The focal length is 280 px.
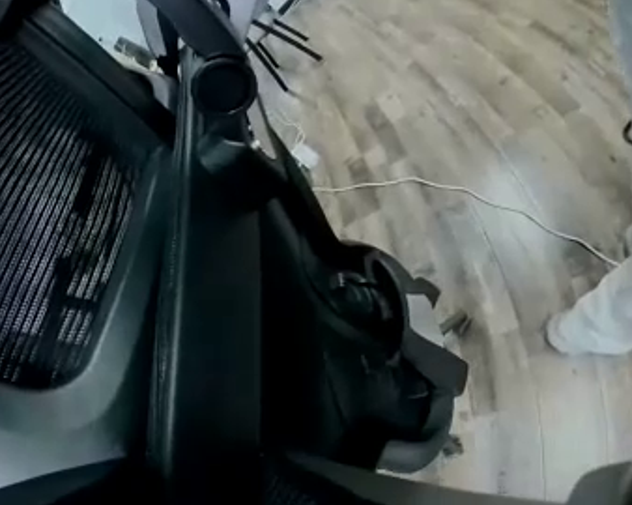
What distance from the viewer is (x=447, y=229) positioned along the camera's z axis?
1076 millimetres

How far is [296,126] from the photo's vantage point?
1852mm

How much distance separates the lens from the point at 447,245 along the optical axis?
3.468 feet

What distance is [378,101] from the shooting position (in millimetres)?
1486

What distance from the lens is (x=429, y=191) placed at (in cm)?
116.6

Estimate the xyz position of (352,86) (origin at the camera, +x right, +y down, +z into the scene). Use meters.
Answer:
(0.255, -0.949, 1.651)

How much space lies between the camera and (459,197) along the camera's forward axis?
1088 millimetres

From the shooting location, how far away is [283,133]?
75.29 inches

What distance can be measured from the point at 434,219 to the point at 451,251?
0.14 meters

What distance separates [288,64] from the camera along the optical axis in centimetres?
220.2

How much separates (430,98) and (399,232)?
0.66 meters

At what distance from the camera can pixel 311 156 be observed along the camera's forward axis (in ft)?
5.39

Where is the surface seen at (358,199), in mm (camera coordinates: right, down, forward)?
(194, -242, 1366)

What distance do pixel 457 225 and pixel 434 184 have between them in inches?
7.74

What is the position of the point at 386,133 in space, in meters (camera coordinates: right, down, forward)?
(0.345, -0.554, 1.391)
